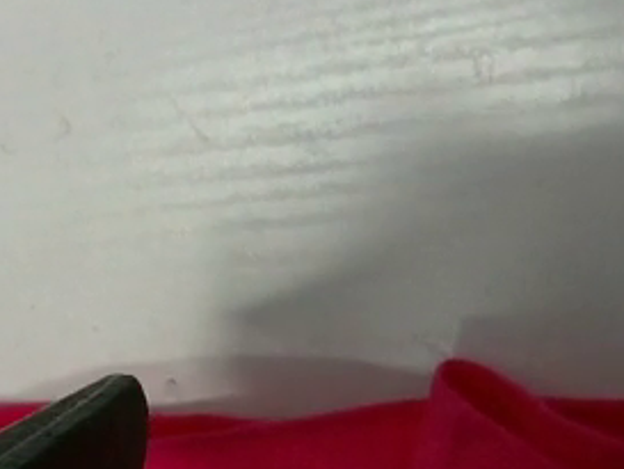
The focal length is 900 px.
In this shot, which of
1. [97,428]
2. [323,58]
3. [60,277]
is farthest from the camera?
[60,277]

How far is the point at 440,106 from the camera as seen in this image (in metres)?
0.147

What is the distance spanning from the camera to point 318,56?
0.501 feet

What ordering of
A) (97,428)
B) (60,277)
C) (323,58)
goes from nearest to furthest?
1. (97,428)
2. (323,58)
3. (60,277)

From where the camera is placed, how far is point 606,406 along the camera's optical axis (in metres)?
0.144

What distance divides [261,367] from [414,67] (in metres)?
0.062

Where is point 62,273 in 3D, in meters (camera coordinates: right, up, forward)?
(-0.048, -0.008, 0.181)

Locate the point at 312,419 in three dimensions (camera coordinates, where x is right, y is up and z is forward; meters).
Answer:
(0.000, -0.034, 0.163)

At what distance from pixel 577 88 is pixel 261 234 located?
6.1cm

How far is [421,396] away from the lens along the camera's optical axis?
0.520 ft

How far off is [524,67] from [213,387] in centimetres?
8.3

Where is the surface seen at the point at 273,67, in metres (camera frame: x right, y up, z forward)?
(-0.006, 0.028, 0.156)

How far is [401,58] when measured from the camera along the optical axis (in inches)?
5.81

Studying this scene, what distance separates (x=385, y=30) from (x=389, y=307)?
0.154 feet

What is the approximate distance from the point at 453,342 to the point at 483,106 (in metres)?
0.041

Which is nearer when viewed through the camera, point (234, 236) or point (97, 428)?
point (97, 428)

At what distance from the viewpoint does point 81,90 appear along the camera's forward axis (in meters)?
0.170

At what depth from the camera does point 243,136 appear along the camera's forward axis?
6.33 inches

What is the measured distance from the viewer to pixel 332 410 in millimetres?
165

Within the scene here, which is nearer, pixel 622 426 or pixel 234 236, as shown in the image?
pixel 622 426

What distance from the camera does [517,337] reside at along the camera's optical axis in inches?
5.91

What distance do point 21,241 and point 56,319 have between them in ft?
0.054
